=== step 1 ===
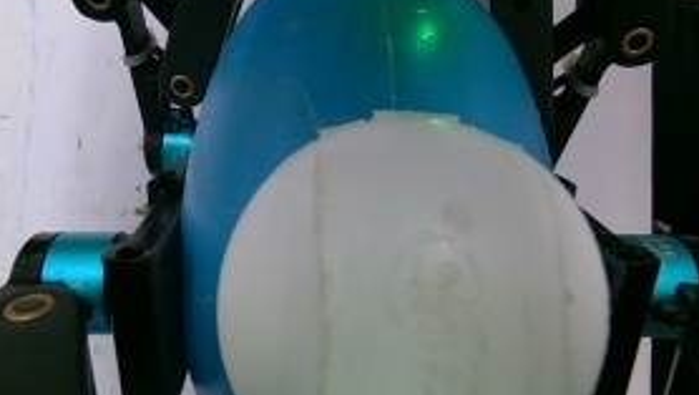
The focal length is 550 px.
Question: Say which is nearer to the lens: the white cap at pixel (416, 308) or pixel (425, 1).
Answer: The white cap at pixel (416, 308)

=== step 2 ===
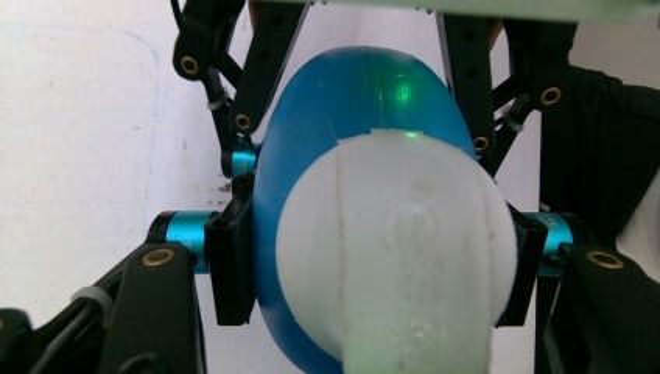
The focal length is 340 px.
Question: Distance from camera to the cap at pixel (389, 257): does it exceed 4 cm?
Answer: Yes

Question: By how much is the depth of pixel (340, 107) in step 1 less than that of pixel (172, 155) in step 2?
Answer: 18.3 cm

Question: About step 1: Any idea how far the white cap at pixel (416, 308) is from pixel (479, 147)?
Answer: 2.1 cm

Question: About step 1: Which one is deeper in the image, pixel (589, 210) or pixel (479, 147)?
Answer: Pixel (589, 210)

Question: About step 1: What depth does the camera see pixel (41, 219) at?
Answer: 24.8 cm

